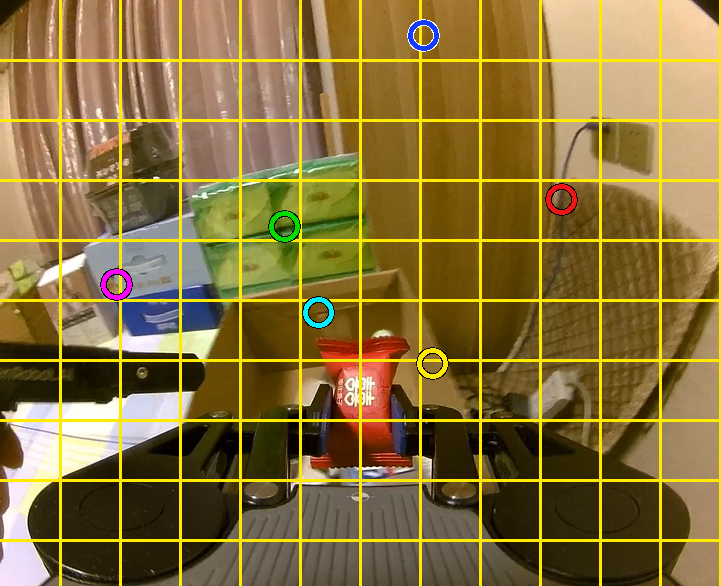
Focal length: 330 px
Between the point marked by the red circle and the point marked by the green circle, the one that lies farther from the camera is the point marked by the red circle.
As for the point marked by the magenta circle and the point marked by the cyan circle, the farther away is the point marked by the magenta circle.
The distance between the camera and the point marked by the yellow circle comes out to 11.3 inches.
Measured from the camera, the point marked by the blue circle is 19.6 inches away.
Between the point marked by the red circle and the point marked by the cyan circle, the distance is 22.3 inches.
